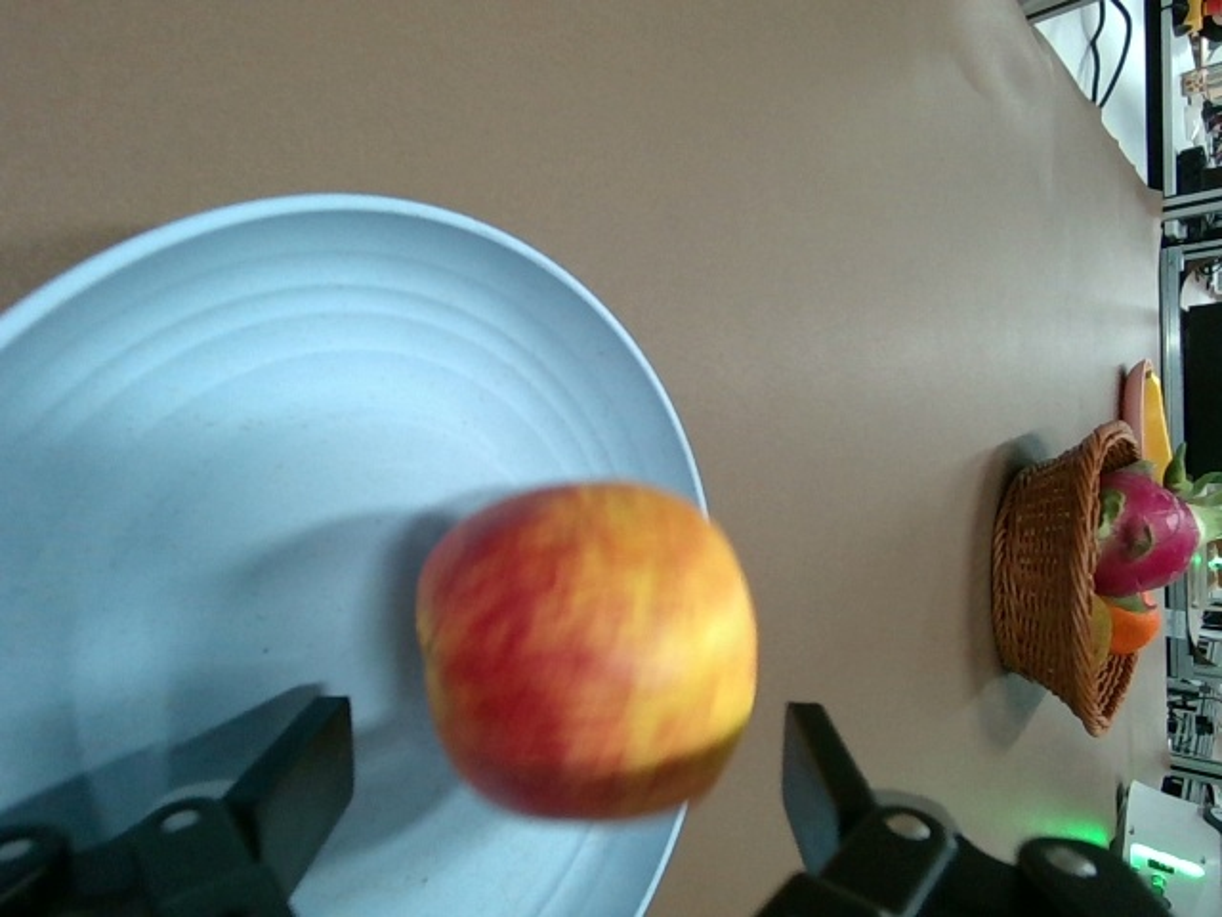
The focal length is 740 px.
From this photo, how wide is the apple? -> Roughly 6.7 cm.
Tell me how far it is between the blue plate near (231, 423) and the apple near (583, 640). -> My estimate is 8.1 cm.
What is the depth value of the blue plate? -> Somewhere near 14.5 cm.
